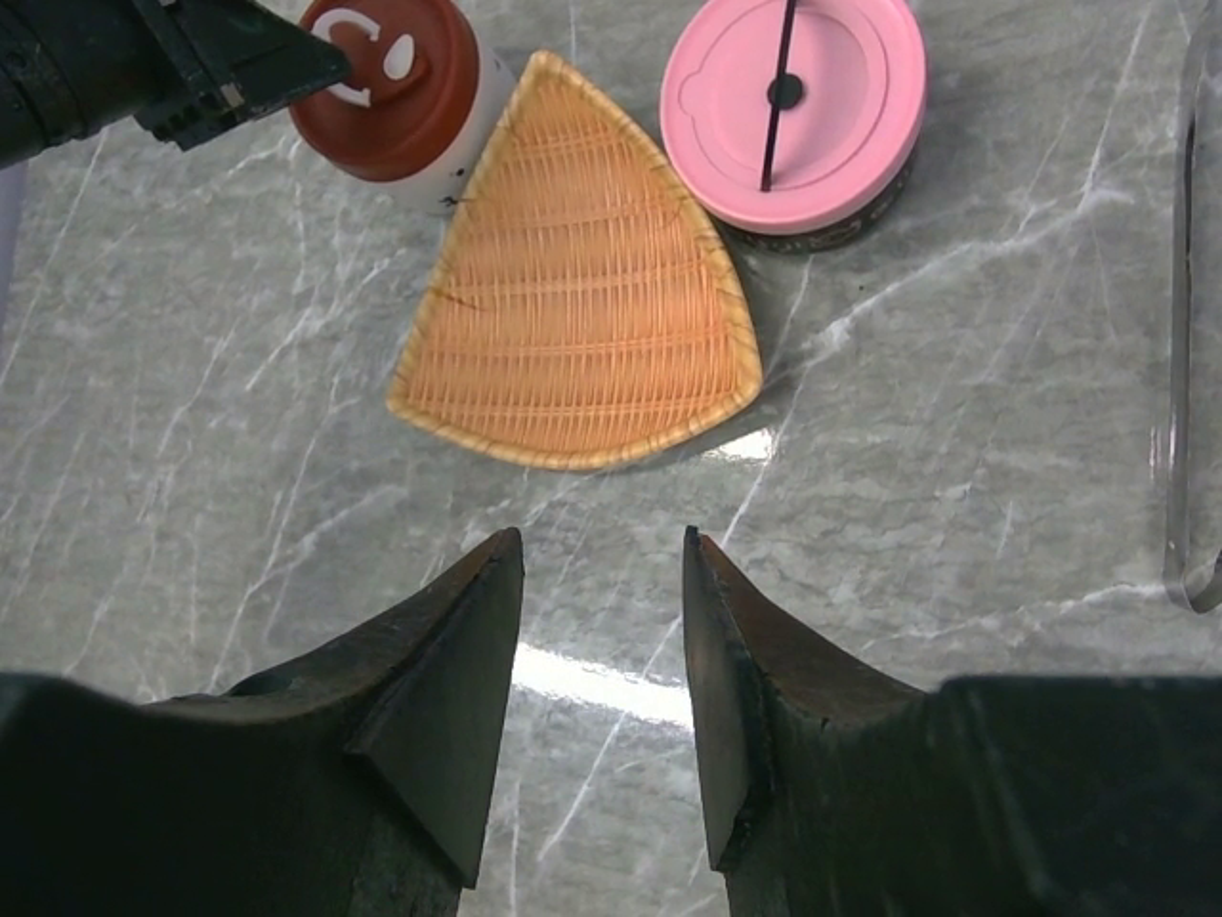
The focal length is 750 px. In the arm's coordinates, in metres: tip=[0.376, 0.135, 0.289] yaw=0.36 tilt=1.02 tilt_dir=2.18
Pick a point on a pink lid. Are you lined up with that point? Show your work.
Pink lid: at (850, 125)
Where the gripper would land if lowered straight down: (815, 536)
Offset right in the picture ≈ 0.032 m
Offset up in the picture ≈ 0.185 m
Picture right, in the arm's axes = (cos(yaw), sin(yaw)) = (cos(0.36), sin(0.36)) = (0.936, 0.352)
Picture up, in the arm's axes = (-sin(yaw), cos(yaw)) = (-0.352, 0.936)
Move = offset right × picture right + offset up × picture up = 0.032 × (0.936, 0.352) + 0.185 × (-0.352, 0.936) = (-0.035, 0.184) m
New position = tip + move = (0.376, 0.135) + (-0.035, 0.184) = (0.341, 0.319) m
Distance to move = √((-0.035)² + 0.184²) = 0.187 m
Lined up (within 0.02 m)? 0.187 ≥ 0.02, so no
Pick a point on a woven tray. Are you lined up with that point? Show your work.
Woven tray: at (583, 339)
Where the gripper would land if lowered straight down: (815, 536)
Offset right in the picture ≈ -0.133 m
Offset up in the picture ≈ 0.118 m
Picture right, in the arm's axes = (cos(yaw), sin(yaw)) = (cos(0.36), sin(0.36)) = (0.936, 0.352)
Picture up, in the arm's axes = (-sin(yaw), cos(yaw)) = (-0.352, 0.936)
Move = offset right × picture right + offset up × picture up = -0.133 × (0.936, 0.352) + 0.118 × (-0.352, 0.936) = (-0.166, 0.064) m
New position = tip + move = (0.376, 0.135) + (-0.166, 0.064) = (0.210, 0.199) m
Distance to move = √((-0.166)² + 0.064²) = 0.178 m
Lined up (within 0.02 m)? 0.178 ≥ 0.02, so no
